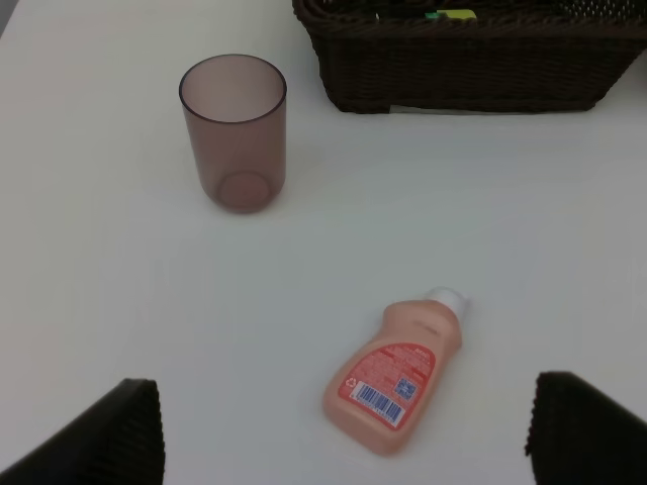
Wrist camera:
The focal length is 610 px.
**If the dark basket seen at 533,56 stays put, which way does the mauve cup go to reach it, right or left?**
right

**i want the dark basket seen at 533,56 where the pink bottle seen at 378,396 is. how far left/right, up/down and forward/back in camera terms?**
128 millimeters to the left, 233 millimeters down and 119 millimeters back

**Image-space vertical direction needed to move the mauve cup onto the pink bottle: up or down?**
down

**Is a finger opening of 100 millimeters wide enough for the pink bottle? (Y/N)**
Y

